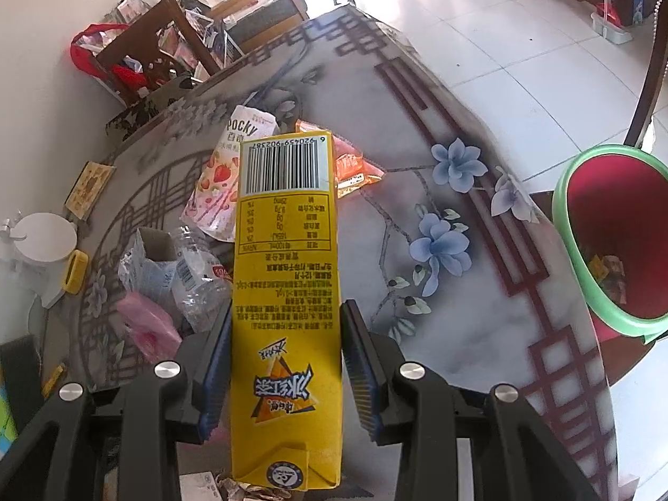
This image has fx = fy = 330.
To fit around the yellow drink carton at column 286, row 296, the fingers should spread 0.035 m.
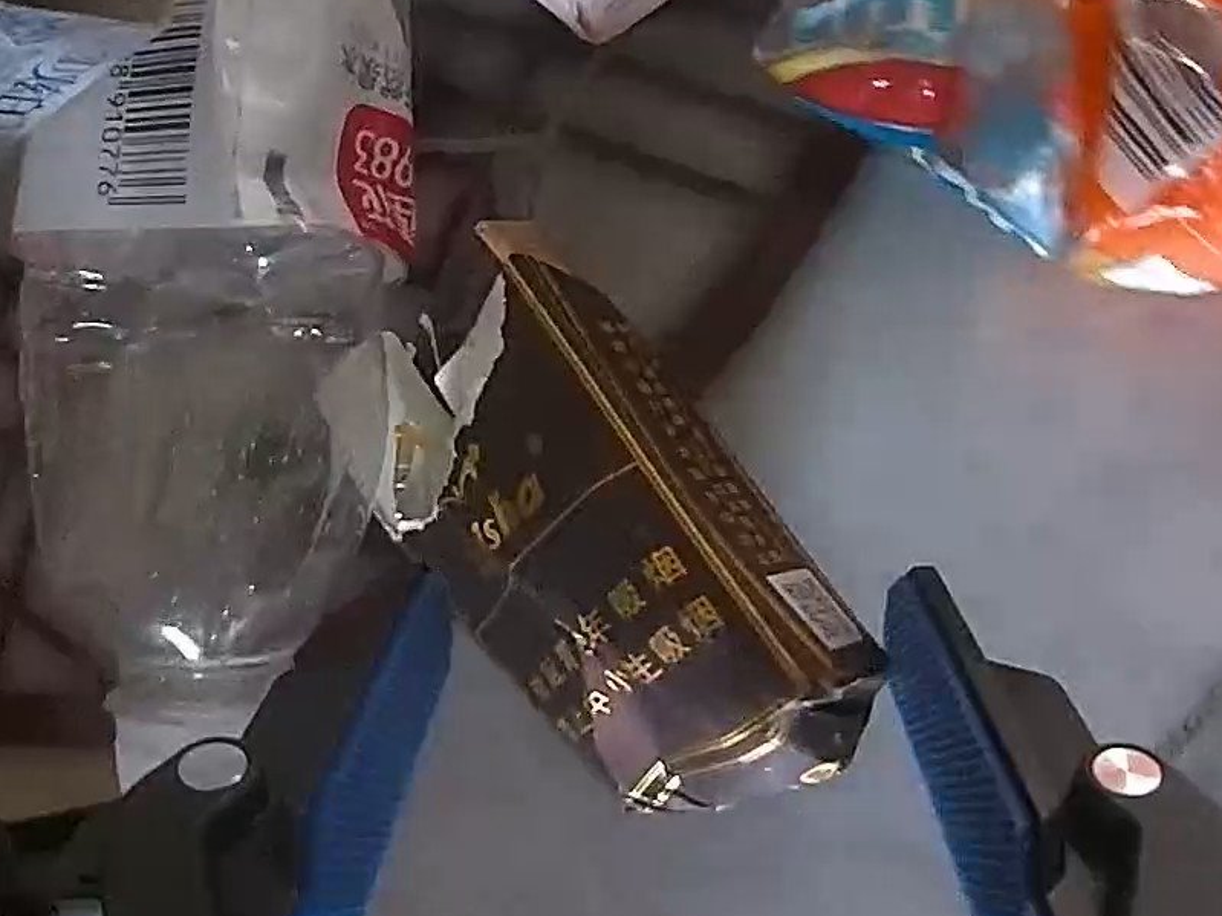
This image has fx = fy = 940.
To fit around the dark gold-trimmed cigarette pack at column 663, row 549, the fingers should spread 0.043 m.
